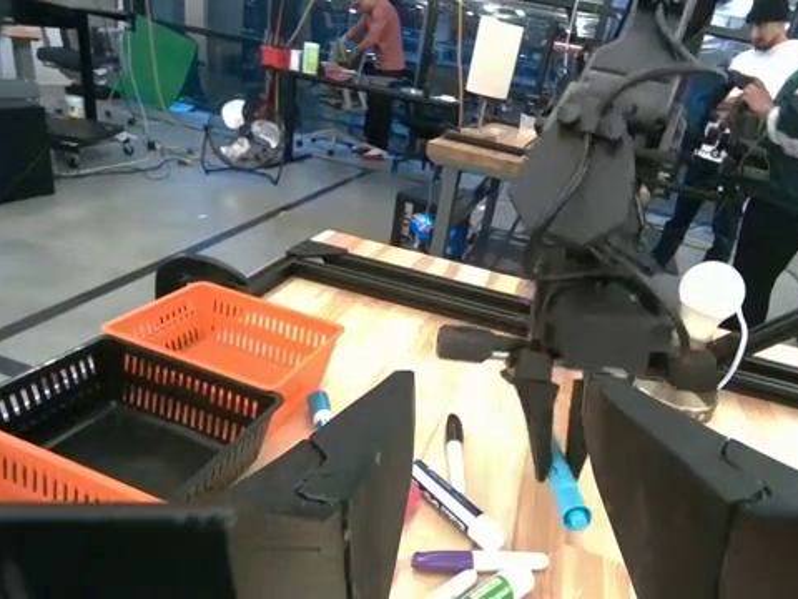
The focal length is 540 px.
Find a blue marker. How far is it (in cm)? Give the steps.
Pixel: (574, 513)
Edges: (552, 463), (582, 530)
Size in pixels = √((582 - 552)² + (530 - 463)²) = 73 px
Actual size ≈ 4.6 cm
Distance = focal length · actual size / size in pixels = 540 · 4.6 / 73 = 34.0 cm
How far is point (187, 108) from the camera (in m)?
4.66
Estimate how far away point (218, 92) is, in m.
4.58
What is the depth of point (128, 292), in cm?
226.4
